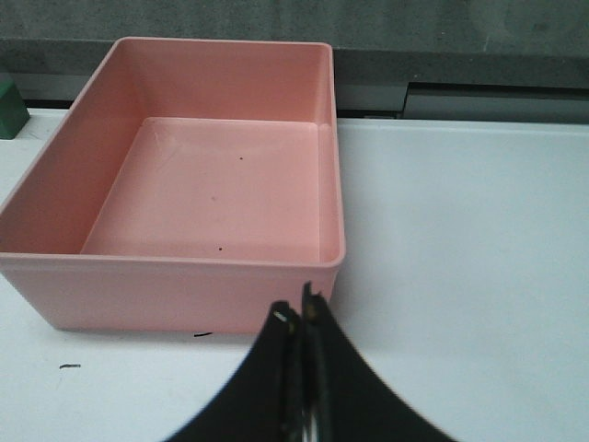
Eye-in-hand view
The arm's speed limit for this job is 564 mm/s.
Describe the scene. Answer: An empty pink container sits on a white tabletop, with part of a green object at the left edge. A dark gripper reaches in from the bottom of the view. Behind the table is a dark grey surface.
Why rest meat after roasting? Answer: Resting lets the juices settle back into the meat, so less runs out when it's cut.
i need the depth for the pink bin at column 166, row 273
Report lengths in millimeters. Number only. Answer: 298
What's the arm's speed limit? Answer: The arm's speed limit is 564 mm/s.
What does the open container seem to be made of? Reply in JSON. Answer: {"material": "plastic"}
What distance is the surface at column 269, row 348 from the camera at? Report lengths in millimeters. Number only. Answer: 88
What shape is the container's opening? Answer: Rectangular with rounded corners
